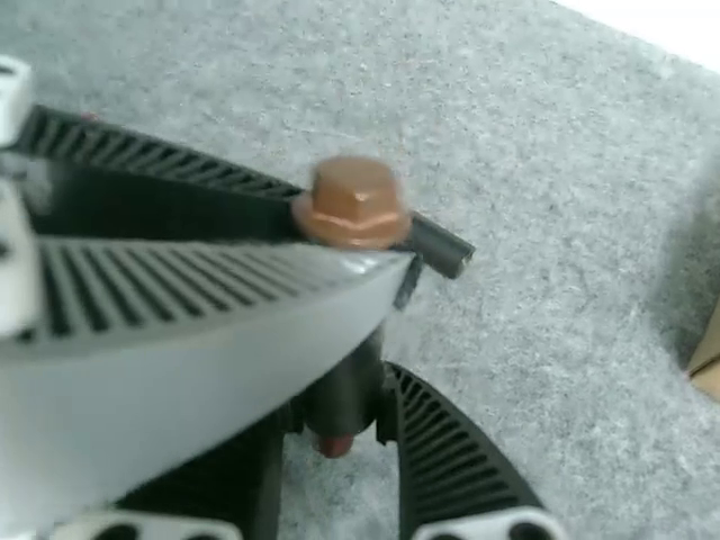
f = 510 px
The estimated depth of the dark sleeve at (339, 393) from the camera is 10.3 centimeters.
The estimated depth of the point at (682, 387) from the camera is 21.5 centimeters.
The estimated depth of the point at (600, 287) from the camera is 24.1 centimeters.
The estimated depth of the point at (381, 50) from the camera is 33.5 centimeters.
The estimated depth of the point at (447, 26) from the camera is 36.4 centimeters.
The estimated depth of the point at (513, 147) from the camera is 29.4 centimeters.
